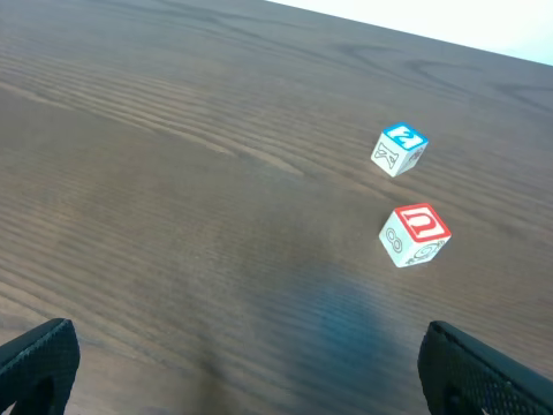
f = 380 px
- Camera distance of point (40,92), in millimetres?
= 339
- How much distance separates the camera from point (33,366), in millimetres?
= 73
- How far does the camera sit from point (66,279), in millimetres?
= 223
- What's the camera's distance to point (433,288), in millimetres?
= 264
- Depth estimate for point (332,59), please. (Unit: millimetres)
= 462
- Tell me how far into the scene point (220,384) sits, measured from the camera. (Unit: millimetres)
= 200
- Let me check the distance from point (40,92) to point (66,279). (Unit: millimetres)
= 216
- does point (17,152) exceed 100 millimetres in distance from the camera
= Yes.
